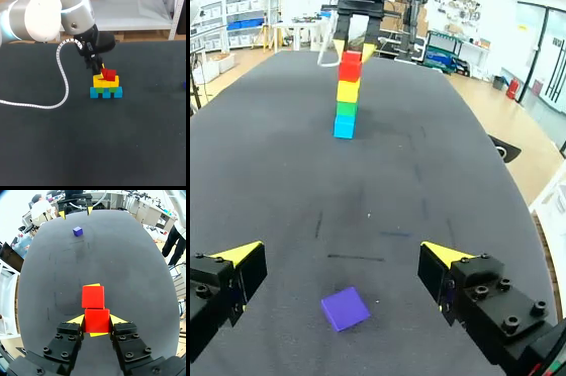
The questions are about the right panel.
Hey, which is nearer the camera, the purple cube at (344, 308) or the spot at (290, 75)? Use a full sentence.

Measured from the camera, the closer of the purple cube at (344, 308) and the spot at (290, 75) is the purple cube at (344, 308).

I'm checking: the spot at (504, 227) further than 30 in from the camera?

No

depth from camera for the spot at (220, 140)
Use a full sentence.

The z-distance from the camera to the spot at (220, 140) is 28.3 cm.

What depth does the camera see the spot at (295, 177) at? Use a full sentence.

The spot at (295, 177) has a depth from the camera of 26.6 cm.

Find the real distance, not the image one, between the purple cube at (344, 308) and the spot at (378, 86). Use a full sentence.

A string stretched from the purple cube at (344, 308) to the spot at (378, 86) would measure 52.4 cm.

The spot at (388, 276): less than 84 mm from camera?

No

